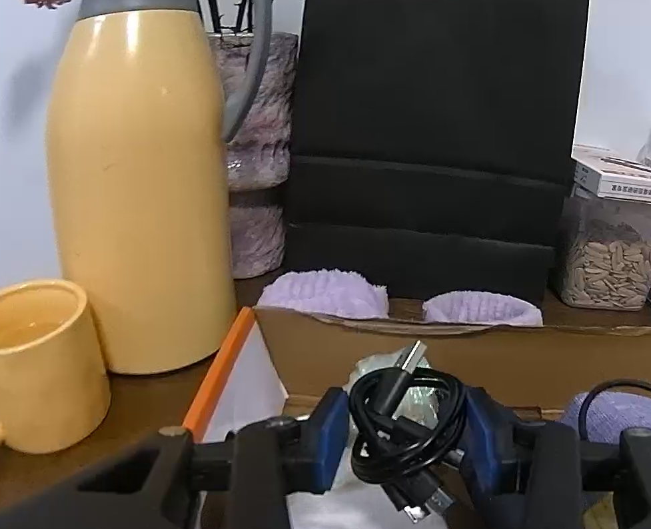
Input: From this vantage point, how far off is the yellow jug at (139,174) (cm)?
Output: About 29.8 cm.
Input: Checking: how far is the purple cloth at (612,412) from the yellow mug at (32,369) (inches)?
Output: About 12.1 in.
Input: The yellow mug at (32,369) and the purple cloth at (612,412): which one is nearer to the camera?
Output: The purple cloth.
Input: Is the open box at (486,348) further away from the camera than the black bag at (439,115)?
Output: No.
